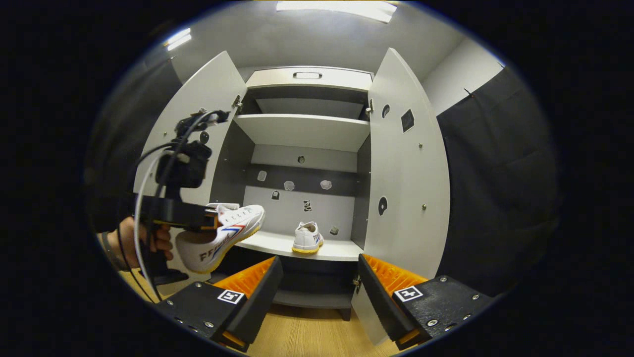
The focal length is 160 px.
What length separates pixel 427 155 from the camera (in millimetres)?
177

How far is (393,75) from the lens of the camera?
258 mm

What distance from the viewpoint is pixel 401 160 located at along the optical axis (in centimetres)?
25.5

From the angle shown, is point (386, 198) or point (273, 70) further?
point (273, 70)

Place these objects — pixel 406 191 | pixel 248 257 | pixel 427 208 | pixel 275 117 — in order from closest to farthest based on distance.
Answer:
pixel 427 208 → pixel 406 191 → pixel 275 117 → pixel 248 257

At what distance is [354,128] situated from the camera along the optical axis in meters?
0.506

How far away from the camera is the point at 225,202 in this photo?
1.718ft

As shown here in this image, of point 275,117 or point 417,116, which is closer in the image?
point 417,116

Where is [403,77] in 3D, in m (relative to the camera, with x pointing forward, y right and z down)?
(0.212, 0.171, -0.238)

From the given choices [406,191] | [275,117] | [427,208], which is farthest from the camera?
[275,117]

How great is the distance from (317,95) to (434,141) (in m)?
0.523

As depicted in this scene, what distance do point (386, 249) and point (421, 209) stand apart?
0.426 ft

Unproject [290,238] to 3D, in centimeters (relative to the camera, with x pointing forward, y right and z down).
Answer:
(57.9, -10.8, 24.9)

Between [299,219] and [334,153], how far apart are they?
389 mm

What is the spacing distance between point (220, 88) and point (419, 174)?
21.57 inches

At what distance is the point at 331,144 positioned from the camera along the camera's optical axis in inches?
26.55

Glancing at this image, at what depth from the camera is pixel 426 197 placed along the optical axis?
6.83 inches

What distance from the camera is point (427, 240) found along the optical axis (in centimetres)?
15.2

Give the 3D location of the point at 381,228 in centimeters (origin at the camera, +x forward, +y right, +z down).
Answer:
(30.6, 13.6, 11.1)

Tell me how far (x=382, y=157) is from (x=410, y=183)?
14.7cm

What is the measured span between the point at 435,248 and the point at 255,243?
1.467 ft

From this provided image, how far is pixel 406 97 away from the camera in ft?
0.718

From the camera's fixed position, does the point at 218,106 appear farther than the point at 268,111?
No
